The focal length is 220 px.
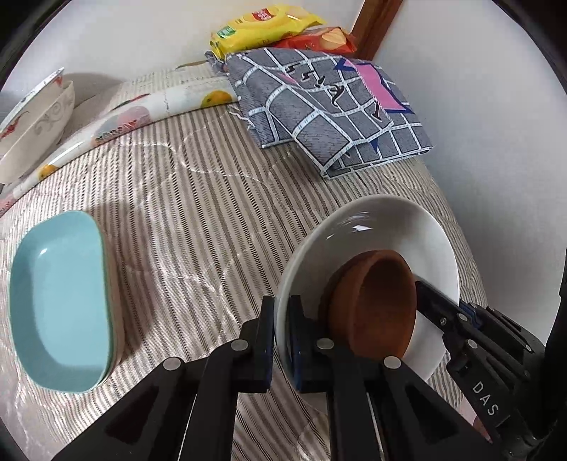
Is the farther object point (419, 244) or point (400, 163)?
point (400, 163)

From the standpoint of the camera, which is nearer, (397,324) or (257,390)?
(257,390)

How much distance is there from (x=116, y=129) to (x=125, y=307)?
0.198 metres

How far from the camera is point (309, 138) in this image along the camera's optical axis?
0.561 ft

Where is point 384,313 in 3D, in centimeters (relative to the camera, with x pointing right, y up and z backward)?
(6.3, -4.0, -11.6)

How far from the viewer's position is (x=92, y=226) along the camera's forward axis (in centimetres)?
11.5

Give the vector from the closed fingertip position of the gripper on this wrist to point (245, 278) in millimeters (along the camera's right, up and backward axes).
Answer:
(-27, 10, -37)

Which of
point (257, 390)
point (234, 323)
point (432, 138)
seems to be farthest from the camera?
point (432, 138)

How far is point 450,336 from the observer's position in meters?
0.088

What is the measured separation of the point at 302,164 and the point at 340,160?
0.136 feet

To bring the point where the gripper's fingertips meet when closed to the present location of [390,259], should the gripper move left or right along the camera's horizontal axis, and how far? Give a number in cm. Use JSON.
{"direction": "right", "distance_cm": 6.1}

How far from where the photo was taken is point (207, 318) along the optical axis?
15.2 cm

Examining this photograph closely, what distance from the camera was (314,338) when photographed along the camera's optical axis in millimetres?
79

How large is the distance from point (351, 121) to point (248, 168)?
13.9 centimetres

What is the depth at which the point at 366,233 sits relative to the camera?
125 millimetres

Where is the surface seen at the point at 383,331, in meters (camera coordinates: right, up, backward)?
(0.062, -0.051, -0.114)

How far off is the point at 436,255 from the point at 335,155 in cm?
11.3

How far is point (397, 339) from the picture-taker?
0.110m

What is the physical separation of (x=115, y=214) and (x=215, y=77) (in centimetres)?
20.0

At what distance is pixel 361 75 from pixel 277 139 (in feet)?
0.568

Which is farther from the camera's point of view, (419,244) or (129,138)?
(129,138)

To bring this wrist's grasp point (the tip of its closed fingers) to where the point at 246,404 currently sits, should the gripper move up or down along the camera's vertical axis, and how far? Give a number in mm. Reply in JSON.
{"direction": "down", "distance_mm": 85}

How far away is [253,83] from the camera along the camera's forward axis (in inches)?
6.75

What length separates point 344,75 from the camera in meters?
0.213

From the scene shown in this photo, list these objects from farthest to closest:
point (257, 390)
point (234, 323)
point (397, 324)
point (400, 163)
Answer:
point (400, 163), point (234, 323), point (397, 324), point (257, 390)

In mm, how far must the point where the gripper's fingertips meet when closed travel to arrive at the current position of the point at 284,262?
53

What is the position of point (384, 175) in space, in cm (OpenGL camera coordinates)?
(13.3, 9.1, -24.7)
